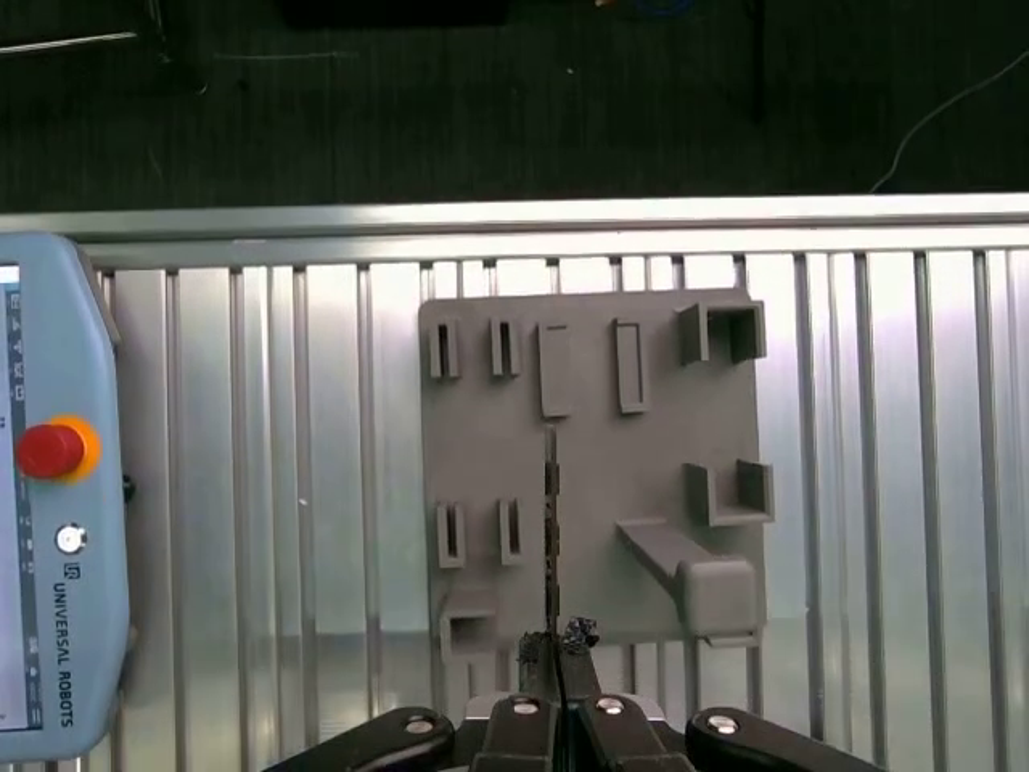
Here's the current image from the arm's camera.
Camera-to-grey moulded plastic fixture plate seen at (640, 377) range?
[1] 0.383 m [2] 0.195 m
1
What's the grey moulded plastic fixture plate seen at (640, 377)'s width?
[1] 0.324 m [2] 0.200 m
2
